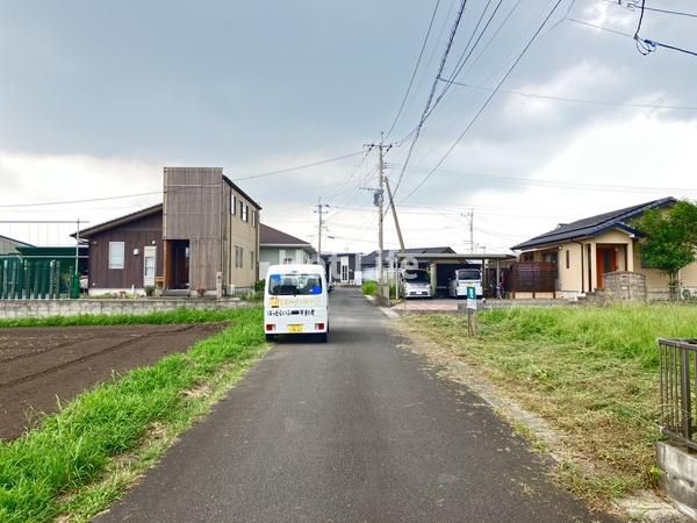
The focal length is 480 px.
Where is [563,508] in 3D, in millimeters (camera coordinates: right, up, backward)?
(1401, -1605, -3117)

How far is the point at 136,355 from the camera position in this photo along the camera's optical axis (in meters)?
9.63

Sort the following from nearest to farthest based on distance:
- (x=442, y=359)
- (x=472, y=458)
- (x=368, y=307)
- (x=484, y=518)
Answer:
(x=484, y=518)
(x=472, y=458)
(x=442, y=359)
(x=368, y=307)

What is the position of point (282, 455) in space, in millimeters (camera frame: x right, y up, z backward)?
(-555, -1636, -4055)

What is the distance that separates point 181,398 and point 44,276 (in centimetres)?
1640

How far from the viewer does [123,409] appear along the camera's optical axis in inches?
197

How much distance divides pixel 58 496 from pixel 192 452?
3.45 feet

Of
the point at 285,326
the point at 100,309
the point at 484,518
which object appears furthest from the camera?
the point at 100,309

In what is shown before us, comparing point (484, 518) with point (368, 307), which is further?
point (368, 307)

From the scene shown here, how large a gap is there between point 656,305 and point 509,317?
5372 mm

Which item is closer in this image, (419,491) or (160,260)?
(419,491)

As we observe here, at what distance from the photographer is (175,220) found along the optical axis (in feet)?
76.3

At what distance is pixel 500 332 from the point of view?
37.9ft

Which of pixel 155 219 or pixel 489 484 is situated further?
pixel 155 219

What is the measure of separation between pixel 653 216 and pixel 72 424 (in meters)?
23.8

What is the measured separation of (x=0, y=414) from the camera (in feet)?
17.4

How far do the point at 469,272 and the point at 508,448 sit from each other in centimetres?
2329

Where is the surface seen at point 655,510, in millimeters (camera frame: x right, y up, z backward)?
(1977, -1603, -3084)

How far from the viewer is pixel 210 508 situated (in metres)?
3.12

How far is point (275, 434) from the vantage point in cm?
463

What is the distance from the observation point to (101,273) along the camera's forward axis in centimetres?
2469

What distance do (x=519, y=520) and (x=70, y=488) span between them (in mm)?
3093

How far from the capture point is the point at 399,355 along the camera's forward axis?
9.56 meters
